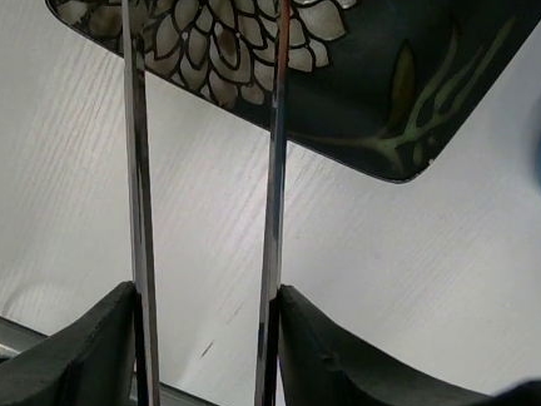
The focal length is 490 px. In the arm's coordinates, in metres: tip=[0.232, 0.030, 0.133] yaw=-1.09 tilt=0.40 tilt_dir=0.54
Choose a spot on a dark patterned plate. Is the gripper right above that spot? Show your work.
Dark patterned plate: pixel (412, 16)
Where the gripper would land: (218, 164)
Gap right in the picture ≈ 0.085 m
Gap up in the picture ≈ 0.075 m
Picture right, in the arm's axes = (cos(yaw), sin(yaw)) = (cos(-1.09), sin(-1.09)) = (0.462, -0.887)
Picture up, in the arm's axes = (-sin(yaw), cos(yaw)) = (0.887, 0.462)
Move = gap right × picture right + gap up × picture up = 0.085 × (0.462, -0.887) + 0.075 × (0.887, 0.462) = (0.106, -0.041) m
New position = tip + move = (0.232, 0.030) + (0.106, -0.041) = (0.338, -0.011) m
Length of the move = √(0.106² + (-0.041)²) = 0.114 m
Lined up (within 0.02 m)? 0.114 ≥ 0.02, so no
